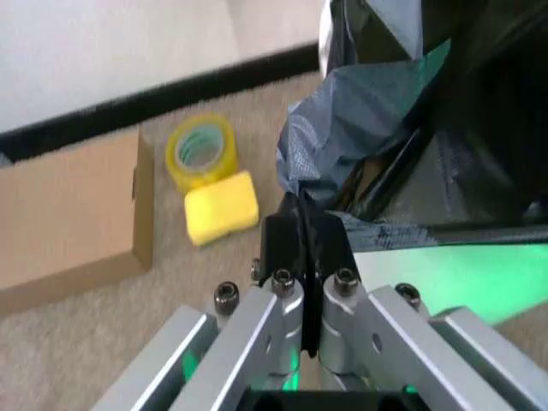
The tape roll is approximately 12 cm in width.
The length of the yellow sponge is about 11 cm.
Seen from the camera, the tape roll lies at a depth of 51 cm.
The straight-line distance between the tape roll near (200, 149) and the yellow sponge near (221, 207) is 12 cm.
